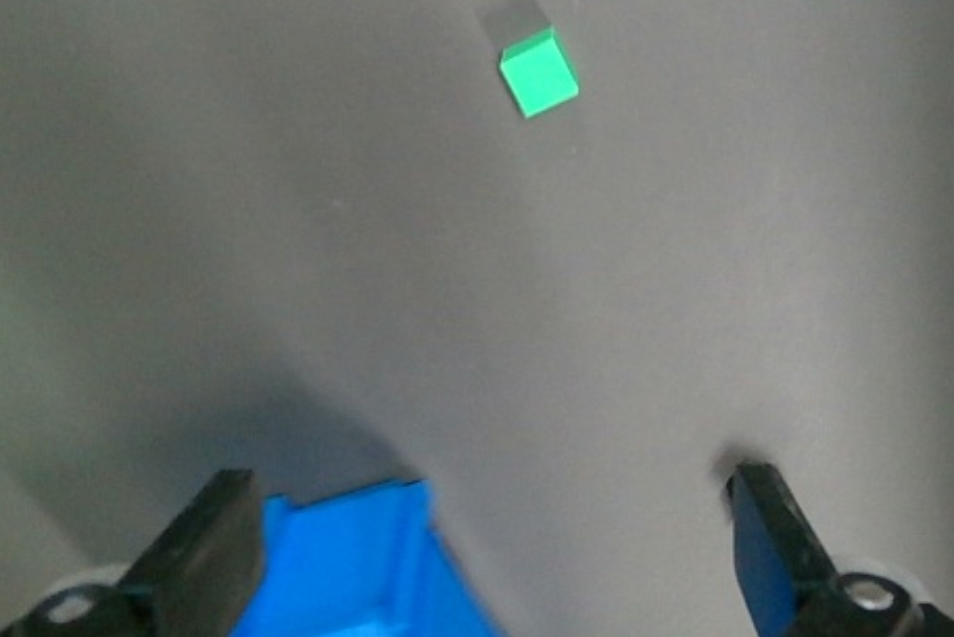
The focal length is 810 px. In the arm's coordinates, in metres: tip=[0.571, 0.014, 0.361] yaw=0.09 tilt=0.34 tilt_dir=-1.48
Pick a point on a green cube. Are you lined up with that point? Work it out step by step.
Green cube: at (537, 69)
Where the gripper would land: (531, 75)
Offset right in the picture ≈ 0.003 m
Offset up in the picture ≈ 0.004 m
Picture right, in the arm's axes = (cos(yaw), sin(yaw)) = (cos(0.09), sin(0.09)) = (0.996, 0.090)
Picture up, in the arm's axes = (-sin(yaw), cos(yaw)) = (-0.090, 0.996)
Move = offset right × picture right + offset up × picture up = 0.003 × (0.996, 0.090) + 0.004 × (-0.090, 0.996) = (0.003, 0.004) m
New position = tip + move = (0.571, 0.014) + (0.003, 0.004) = (0.574, 0.018) m
Length of the move = √(0.003² + 0.004²) = 0.005 m
Lined up (within 0.02 m)? 0.005 < 0.02, so yes
